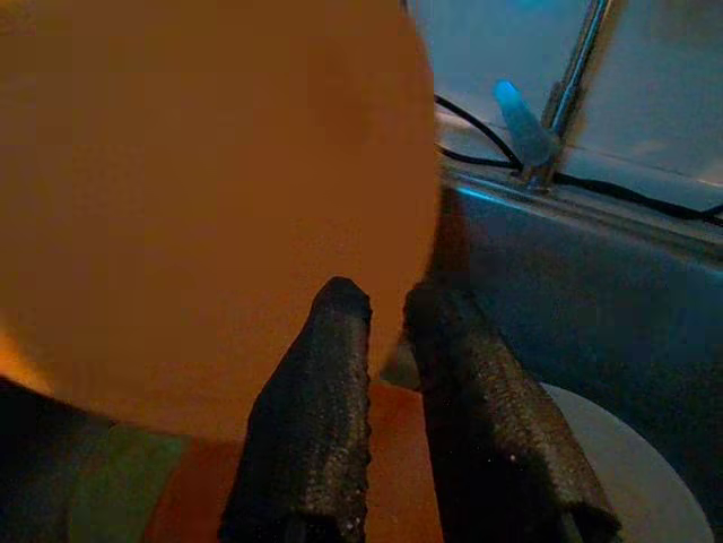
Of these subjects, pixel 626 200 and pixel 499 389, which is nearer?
pixel 499 389

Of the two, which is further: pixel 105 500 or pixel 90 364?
pixel 105 500

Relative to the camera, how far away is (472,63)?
423mm

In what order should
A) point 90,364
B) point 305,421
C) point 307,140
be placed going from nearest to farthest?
1. point 305,421
2. point 90,364
3. point 307,140

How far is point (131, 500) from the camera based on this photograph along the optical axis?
257 mm

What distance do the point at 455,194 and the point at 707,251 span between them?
0.631 feet

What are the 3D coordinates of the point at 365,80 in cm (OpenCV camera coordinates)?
(0.3, -9.1, 22.2)

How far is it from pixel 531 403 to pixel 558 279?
33.2cm

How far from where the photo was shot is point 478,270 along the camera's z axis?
0.391 meters

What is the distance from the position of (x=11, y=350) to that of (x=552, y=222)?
1.144 feet

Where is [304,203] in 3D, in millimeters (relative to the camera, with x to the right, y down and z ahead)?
(-26, -30, 215)

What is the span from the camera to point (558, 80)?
39.5 cm

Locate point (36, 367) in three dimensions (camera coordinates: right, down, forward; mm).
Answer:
(-96, 30, 133)

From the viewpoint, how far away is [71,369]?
0.458 ft

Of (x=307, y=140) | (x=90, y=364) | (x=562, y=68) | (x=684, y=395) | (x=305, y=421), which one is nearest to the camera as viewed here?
(x=305, y=421)

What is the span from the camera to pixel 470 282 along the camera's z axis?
0.395 meters

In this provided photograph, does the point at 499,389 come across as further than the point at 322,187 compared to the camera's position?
No

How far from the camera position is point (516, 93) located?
35.0cm

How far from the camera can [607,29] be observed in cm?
37.1

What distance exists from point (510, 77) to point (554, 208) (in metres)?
0.137

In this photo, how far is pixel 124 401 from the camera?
0.144 metres

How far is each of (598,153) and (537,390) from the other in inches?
16.47

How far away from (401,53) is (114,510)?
0.961 feet
